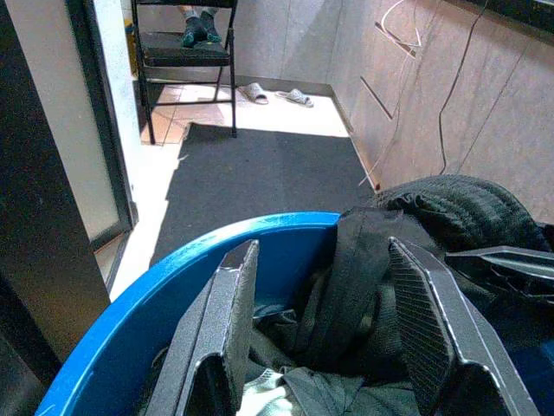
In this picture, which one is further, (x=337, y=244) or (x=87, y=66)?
(x=87, y=66)

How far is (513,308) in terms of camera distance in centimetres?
19.8

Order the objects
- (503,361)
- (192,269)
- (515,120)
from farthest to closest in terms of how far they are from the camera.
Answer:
1. (515,120)
2. (192,269)
3. (503,361)

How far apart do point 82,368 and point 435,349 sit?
0.15 m

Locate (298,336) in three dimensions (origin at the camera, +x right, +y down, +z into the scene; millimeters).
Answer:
(13, 89, 243)

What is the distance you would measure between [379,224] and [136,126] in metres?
1.08

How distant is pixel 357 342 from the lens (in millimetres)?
234

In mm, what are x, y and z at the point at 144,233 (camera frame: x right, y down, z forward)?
(-425, 80, 1111)

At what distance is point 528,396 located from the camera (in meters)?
0.06

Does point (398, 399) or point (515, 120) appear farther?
point (515, 120)

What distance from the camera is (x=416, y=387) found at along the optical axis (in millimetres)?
83

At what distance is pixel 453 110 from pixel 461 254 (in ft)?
3.06

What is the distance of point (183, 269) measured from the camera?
0.21 meters

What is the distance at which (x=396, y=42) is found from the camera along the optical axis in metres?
1.35

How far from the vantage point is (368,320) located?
0.23 m

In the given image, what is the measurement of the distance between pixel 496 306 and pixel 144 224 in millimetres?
1096

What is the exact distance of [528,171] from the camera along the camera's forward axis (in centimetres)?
73.9

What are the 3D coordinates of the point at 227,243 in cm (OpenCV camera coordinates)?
(-3.4, 2.4, 23.2)

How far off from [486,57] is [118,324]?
1.04 metres

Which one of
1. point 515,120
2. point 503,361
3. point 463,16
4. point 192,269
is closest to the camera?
point 503,361

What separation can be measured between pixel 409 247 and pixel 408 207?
14.8 cm

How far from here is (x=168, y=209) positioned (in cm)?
121.0

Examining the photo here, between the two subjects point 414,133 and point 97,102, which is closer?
point 97,102
